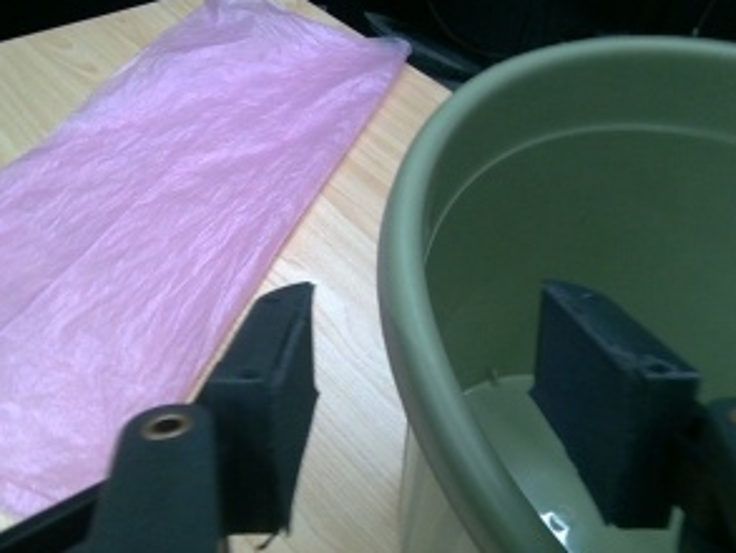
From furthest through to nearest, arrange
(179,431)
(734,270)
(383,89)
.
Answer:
(383,89) > (734,270) > (179,431)

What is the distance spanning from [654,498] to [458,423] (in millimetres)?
29

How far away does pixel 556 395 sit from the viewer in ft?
0.305

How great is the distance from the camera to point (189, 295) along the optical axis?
1.133 ft

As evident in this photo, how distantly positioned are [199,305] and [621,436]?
0.302 m

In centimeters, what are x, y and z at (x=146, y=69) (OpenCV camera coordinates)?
(-19.9, -18.7, 49.9)

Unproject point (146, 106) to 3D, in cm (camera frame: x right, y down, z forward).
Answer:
(-18.5, -14.3, 46.4)

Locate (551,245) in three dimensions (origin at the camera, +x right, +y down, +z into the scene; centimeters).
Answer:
(7.5, -1.3, 22.3)

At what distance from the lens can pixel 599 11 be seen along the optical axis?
1.833 m

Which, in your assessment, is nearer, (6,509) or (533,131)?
(533,131)

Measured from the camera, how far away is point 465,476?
0.079 metres

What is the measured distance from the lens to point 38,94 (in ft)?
1.528

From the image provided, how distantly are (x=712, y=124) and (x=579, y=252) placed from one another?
0.066 meters

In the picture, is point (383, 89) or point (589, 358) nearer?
point (589, 358)

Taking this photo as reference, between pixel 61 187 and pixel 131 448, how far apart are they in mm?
396

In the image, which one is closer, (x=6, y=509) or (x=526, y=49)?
(x=6, y=509)

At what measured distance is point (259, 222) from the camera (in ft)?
1.279

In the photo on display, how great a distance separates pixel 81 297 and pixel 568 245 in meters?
0.284

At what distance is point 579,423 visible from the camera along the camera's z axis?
0.085m

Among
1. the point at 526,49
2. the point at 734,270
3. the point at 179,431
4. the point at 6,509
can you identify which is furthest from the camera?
the point at 526,49

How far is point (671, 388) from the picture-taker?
0.069 metres

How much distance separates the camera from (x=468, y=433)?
0.269ft

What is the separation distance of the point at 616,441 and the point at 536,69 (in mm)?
137
